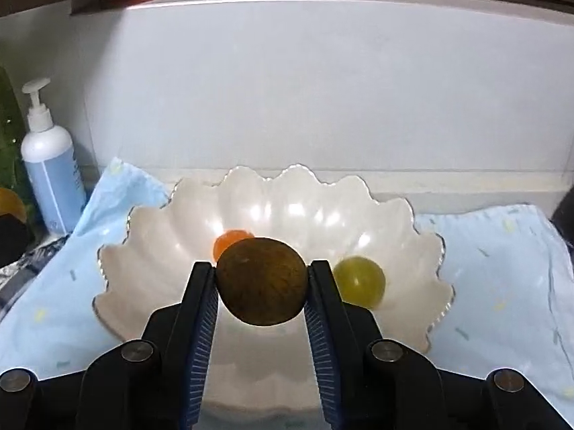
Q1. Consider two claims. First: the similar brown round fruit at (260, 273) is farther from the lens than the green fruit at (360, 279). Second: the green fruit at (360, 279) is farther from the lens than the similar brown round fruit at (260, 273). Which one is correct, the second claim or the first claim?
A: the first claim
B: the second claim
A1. B

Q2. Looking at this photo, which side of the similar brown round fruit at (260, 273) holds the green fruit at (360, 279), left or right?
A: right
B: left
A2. A

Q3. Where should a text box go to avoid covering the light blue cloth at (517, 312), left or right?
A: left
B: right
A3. A

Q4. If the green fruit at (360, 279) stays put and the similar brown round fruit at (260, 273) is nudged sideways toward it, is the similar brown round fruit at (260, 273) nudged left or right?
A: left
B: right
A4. B

